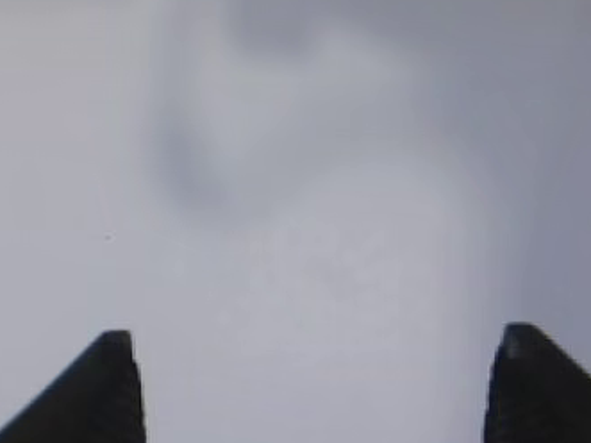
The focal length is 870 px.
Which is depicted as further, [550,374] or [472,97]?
[472,97]

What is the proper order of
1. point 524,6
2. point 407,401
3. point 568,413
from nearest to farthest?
point 568,413
point 524,6
point 407,401

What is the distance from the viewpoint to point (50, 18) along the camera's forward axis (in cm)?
25.2

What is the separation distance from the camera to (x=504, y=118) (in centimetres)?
24.6

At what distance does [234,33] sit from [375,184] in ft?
0.196

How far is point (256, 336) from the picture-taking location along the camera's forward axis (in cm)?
26.8

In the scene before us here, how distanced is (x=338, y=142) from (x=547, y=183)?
0.200 ft

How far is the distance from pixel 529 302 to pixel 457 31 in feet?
0.269

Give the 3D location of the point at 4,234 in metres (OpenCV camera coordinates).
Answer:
(-0.088, 0.004, 0.269)

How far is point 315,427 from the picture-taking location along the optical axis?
274 mm

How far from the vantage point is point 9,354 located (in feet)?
0.913

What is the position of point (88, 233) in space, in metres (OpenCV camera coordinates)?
(-0.062, 0.003, 0.266)

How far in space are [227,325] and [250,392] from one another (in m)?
0.022

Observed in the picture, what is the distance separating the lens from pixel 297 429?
274 millimetres

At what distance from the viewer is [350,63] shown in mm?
247

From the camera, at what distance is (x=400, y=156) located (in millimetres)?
251

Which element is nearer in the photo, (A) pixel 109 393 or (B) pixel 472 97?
(A) pixel 109 393

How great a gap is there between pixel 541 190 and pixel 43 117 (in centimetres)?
14.7

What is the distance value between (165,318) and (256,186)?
50mm

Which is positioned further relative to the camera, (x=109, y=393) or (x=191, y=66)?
(x=191, y=66)

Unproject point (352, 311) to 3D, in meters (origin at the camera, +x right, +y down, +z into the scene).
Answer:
(0.017, 0.027, 0.264)

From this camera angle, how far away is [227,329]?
269mm

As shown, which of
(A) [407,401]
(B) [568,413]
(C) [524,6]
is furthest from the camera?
(A) [407,401]
